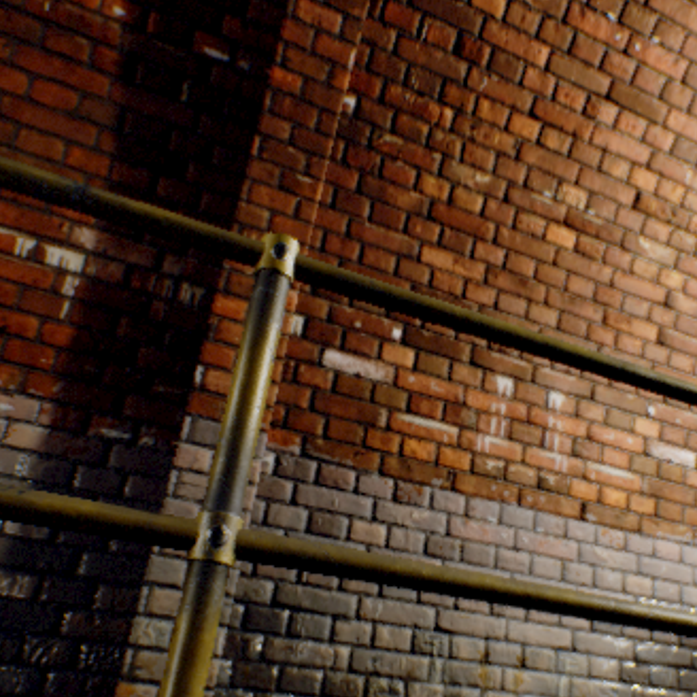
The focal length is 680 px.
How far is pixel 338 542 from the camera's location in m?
2.48

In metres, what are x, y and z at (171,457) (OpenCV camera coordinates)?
(-0.61, 0.40, 2.45)

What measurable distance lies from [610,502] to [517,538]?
52cm

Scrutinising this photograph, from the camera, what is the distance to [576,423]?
2943 mm

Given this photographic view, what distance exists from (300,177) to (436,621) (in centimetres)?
173

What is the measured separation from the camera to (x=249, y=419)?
3.64 ft

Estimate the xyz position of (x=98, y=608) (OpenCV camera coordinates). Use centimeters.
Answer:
(-80, 85, 221)

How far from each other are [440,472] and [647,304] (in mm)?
1364

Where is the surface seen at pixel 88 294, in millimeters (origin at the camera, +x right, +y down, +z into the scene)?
(-894, -168, 2579)

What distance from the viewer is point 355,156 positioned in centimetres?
294

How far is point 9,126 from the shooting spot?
267cm

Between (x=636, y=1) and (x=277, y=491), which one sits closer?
(x=277, y=491)

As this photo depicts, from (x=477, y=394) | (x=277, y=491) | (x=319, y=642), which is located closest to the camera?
(x=319, y=642)

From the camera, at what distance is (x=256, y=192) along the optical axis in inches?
103

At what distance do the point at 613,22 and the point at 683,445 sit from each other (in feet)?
6.16

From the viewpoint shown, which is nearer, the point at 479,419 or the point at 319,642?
the point at 319,642

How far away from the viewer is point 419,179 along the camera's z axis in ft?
9.79

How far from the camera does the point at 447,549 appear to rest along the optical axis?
258 cm

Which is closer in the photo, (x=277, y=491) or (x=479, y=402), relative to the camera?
(x=277, y=491)

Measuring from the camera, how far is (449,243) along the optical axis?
299 centimetres

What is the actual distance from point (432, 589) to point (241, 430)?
41 centimetres

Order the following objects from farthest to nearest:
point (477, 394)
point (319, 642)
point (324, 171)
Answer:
1. point (477, 394)
2. point (324, 171)
3. point (319, 642)

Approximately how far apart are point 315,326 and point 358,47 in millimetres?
1110
